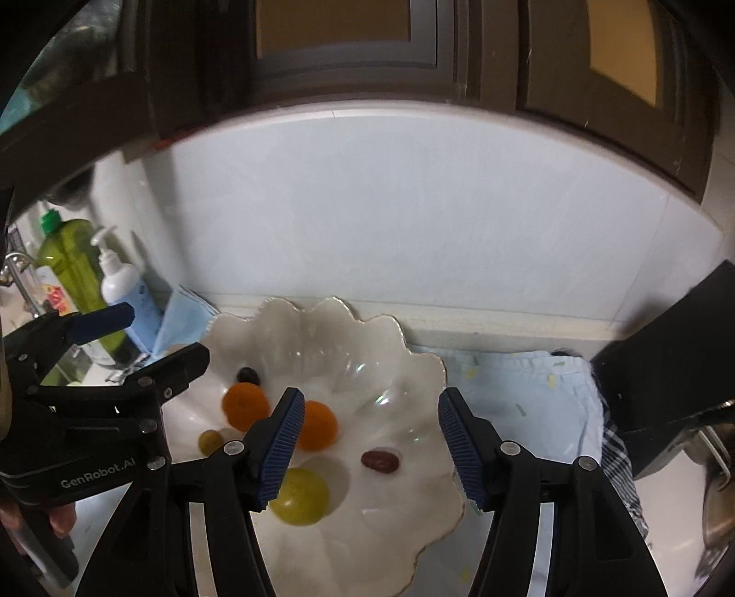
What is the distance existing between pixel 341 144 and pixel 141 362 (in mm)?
370

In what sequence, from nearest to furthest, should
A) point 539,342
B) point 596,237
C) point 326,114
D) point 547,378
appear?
point 326,114 < point 596,237 < point 547,378 < point 539,342

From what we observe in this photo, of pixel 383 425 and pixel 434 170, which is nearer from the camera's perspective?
pixel 434 170

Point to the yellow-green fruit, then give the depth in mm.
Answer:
[301,496], 166 mm

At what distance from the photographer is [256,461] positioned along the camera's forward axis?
7.1 centimetres

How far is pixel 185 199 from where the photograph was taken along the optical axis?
0.225 metres

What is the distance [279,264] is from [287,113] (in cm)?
15.0

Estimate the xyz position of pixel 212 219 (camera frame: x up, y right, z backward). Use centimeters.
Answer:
(9.8, -16.1, -24.2)

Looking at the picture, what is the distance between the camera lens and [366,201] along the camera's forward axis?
0.222 m

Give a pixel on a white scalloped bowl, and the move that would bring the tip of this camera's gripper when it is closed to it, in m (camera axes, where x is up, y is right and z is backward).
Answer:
(414,363), offset (-0.005, 0.036, -0.113)

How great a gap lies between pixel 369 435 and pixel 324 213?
200 millimetres

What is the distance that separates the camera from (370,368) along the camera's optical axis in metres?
0.266

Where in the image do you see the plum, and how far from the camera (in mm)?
[248, 375], 264 mm

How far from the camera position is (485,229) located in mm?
225

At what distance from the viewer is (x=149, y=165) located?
195 millimetres

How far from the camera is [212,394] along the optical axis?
255 millimetres

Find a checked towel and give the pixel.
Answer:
(616, 459)

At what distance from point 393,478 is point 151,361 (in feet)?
1.095

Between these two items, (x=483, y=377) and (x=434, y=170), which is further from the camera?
(x=483, y=377)

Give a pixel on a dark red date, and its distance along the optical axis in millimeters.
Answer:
(379,460), 212 millimeters

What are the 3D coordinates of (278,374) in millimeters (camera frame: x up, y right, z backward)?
(-62, -98, -284)

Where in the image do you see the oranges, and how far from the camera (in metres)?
(245, 407), 0.226 metres

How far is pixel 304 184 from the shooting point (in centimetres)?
21.5
